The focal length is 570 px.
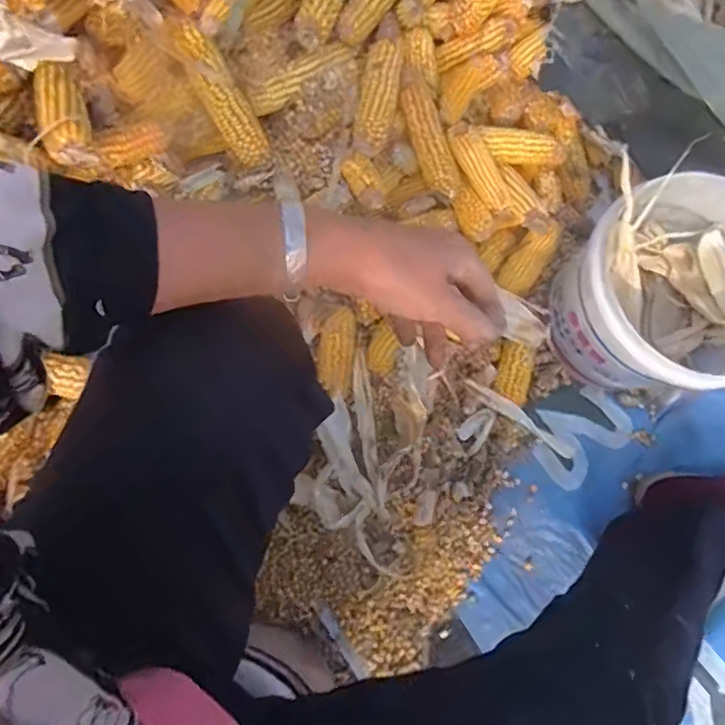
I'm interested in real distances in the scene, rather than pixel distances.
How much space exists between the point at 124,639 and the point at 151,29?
0.657 m

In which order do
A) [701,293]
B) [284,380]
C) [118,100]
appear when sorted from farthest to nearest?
[701,293] → [118,100] → [284,380]

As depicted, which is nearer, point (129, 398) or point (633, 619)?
point (129, 398)

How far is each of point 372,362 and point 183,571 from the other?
17.71 inches

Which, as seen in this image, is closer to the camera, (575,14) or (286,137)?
(286,137)

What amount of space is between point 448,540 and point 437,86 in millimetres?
653

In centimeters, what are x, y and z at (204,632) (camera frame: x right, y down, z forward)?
(-11.7, 19.9, 44.0)

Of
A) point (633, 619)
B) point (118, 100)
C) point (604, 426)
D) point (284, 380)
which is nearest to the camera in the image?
point (284, 380)

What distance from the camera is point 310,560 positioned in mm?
818

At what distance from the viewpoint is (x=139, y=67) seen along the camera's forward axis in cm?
69.3

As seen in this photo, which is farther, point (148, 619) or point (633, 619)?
point (633, 619)

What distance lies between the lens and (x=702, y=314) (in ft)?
2.530

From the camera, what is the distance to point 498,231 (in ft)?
2.939

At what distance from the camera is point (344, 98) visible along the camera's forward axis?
30.53 inches

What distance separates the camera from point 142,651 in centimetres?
42.2

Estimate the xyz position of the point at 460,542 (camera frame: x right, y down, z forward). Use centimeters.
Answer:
(14.2, 25.9, 83.9)

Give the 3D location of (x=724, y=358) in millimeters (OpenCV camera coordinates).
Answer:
(479, -6, 745)

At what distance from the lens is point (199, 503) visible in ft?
1.466

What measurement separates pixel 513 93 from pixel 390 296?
2.291 feet

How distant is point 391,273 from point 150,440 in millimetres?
225

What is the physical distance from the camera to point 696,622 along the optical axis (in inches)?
23.86

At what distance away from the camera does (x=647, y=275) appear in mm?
819

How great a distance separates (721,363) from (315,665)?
0.657 metres
